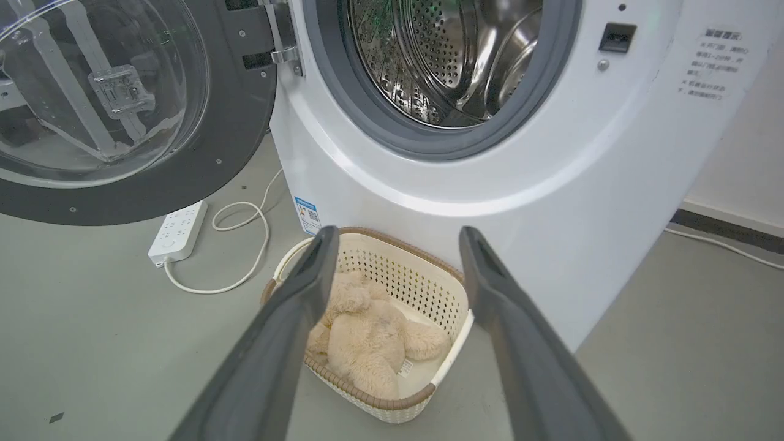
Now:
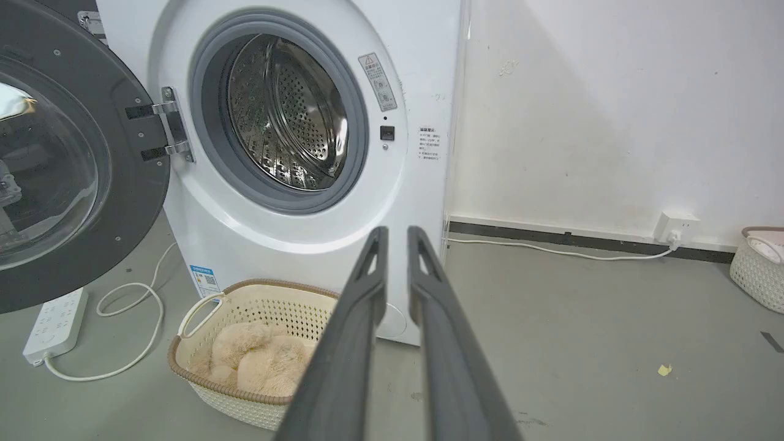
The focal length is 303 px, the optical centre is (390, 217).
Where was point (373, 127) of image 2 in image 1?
[589, 25]
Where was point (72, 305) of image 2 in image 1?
[192, 214]
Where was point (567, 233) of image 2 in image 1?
out of view
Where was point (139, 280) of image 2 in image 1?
[250, 200]
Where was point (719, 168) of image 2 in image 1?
out of view
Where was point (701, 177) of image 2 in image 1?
out of view
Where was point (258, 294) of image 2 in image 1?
[360, 244]
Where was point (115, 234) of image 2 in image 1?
[216, 156]
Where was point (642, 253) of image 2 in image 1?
out of view
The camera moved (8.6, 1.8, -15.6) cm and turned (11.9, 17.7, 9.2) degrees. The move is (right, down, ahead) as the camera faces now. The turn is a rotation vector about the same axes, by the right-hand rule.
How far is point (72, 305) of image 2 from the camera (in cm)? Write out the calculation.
In image 1: (192, 214)
Lens distortion: too large to triangulate
Estimated depth ≈ 77.2 cm
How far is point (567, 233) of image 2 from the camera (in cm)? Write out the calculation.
In image 1: out of view, so can't triangulate
Estimated depth ≈ 101.0 cm
